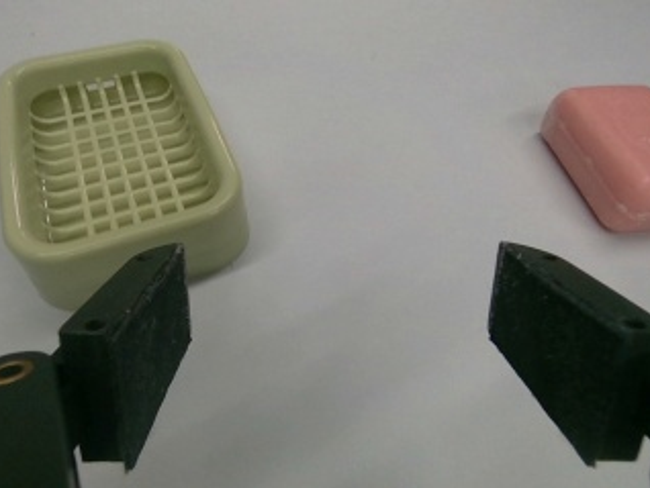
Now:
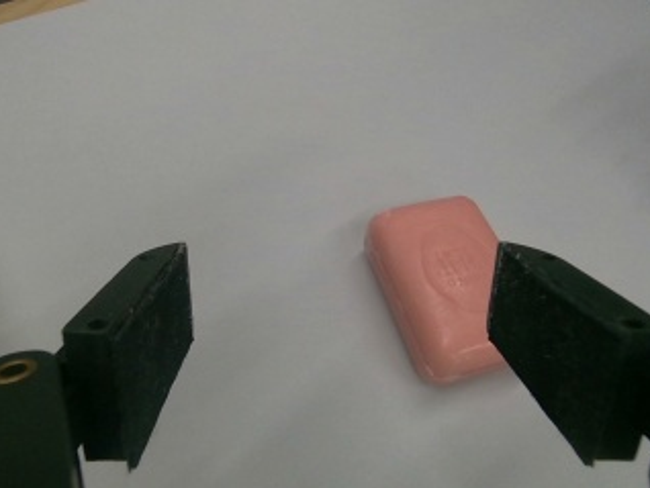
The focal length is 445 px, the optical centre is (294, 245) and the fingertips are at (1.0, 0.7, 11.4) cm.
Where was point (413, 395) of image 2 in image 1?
[598, 241]
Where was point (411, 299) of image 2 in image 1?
[606, 151]
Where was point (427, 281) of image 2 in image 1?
[620, 138]
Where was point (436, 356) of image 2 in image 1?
[632, 193]
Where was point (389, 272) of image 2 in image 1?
[576, 135]
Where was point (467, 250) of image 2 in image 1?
out of view
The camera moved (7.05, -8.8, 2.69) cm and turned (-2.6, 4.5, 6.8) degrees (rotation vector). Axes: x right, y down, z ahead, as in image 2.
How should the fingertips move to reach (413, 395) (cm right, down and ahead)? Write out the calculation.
Same point in image 1: (598, 241)
Lens distortion: small
With the camera's turn undone = (598, 241) rotated by (2.6, -4.5, -6.8) degrees = (547, 189)
Shift in y = 189 − 395 = -206 px
Pixels from centre = 189 − 245 = -56 px
Depth = (focal length × move down − pixels from centre × move ahead) / shift = (445 × (-8.8) − (-56) × 2.69) / (-206) = (-3916 − (-150.64)) / (-206) = -3765.36 / (-206) = 18.3 cm
Right of the camera = (x − centre x) × depth / focal length = (413 − 294) × 18.3 / 445 = 4.9 cm
Down from the camera = (y − centre y) × depth / focal length = (395 − 245) × 18.3 / 445 = 6.2 cm
Offset = (right, down, depth) − fingertips = (4.9, 6.2, 18.3) − (1.0, 0.7, 11.4) = (3.9, 5.5, 6.9) cm
Between the fingers? no
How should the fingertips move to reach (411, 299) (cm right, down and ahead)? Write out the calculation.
Same point in image 1: (606, 151)
Lens distortion: small
With the camera's turn undone = (606, 151) rotated by (2.6, -4.5, -6.8) degrees = (546, 102)
Shift in y = 102 − 299 = -197 px
Pixels from centre = 102 − 245 = -143 px
Depth = (focal length × move down − pixels from centre × move ahead) / shift = (445 × (-8.8) − (-143) × 2.69) / (-197) = (-3916 − (-384.67)) / (-197) = -3531.33 / (-197) = 17.9 cm
Right of the camera = (x − centre x) × depth / focal length = (411 − 294) × 17.9 / 445 = 4.7 cm
Down from the camera = (y − centre y) × depth / focal length = (299 − 245) × 17.9 / 445 = 2.2 cm
Offset = (right, down, depth) − fingertips = (4.7, 2.2, 17.9) − (1.0, 0.7, 11.4) = (3.7, 1.5, 6.5) cm
Between the fingers? no
